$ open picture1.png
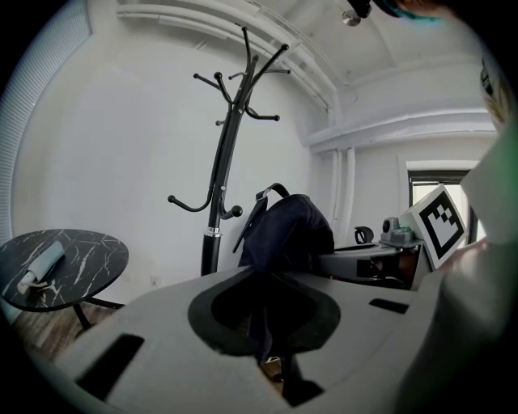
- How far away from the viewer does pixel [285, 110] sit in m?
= 1.278
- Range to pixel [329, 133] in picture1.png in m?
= 1.214
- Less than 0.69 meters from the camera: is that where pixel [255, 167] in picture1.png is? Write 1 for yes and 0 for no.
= 0
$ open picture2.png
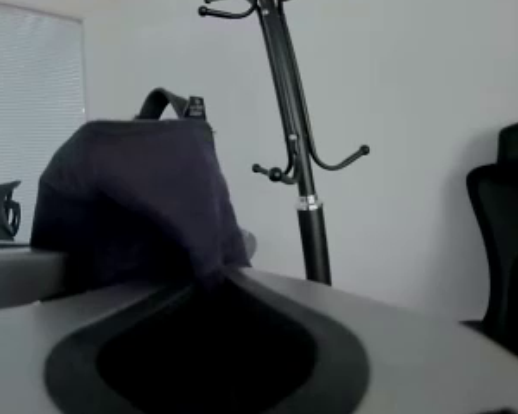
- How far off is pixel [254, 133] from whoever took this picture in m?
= 1.210
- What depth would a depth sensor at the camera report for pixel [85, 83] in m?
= 1.468
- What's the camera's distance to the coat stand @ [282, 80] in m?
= 0.433
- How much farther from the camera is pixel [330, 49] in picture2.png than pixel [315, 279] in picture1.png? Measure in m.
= 0.859
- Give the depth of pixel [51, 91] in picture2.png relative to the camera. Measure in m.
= 1.298
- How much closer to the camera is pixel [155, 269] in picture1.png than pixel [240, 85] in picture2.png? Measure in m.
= 0.473
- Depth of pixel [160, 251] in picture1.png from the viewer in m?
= 0.721
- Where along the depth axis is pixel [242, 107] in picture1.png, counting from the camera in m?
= 0.317
